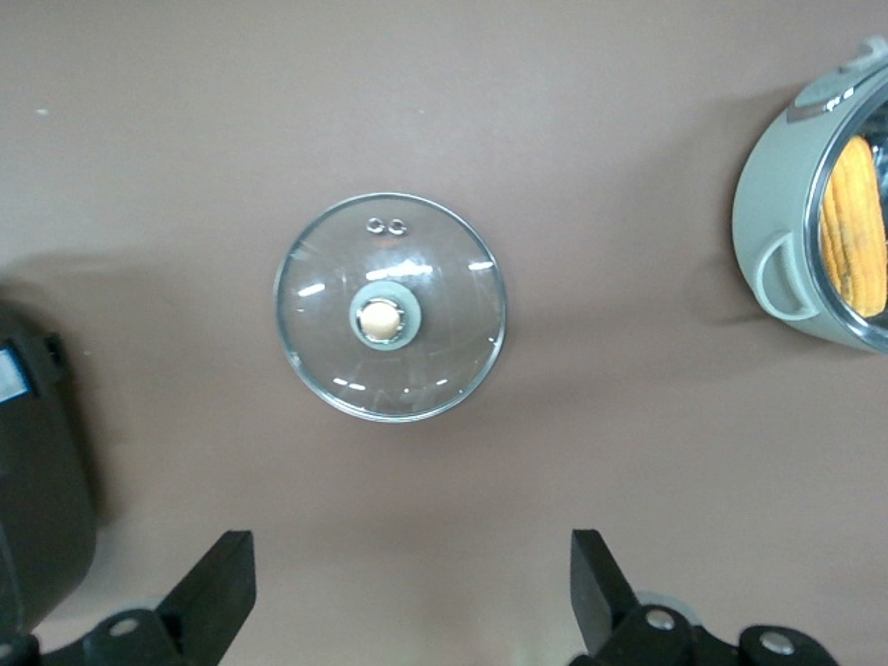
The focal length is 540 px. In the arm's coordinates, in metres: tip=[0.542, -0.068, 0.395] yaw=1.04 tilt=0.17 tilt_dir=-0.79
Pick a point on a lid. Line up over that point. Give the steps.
Lid: at (390, 307)
Where the gripper would land: (455, 301)
Gap right in the picture ≈ -0.058 m
Gap up in the picture ≈ 0.006 m
Picture right, in the arm's axes = (cos(yaw), sin(yaw)) = (cos(1.04), sin(1.04)) = (0.506, 0.862)
Picture up, in the arm's axes = (-sin(yaw), cos(yaw)) = (-0.862, 0.506)
Move = gap right · picture right + gap up · picture up = -0.058 · (0.506, 0.862) + 0.006 · (-0.862, 0.506) = (-0.035, -0.047) m
Goal = tip + move = (0.542, -0.068) + (-0.035, -0.047) = (0.507, -0.115) m
Length of the move = √((-0.035)² + (-0.047)²) = 0.059 m
Lined up before the move (within 0.02 m)? 0.059 ≥ 0.02, so no
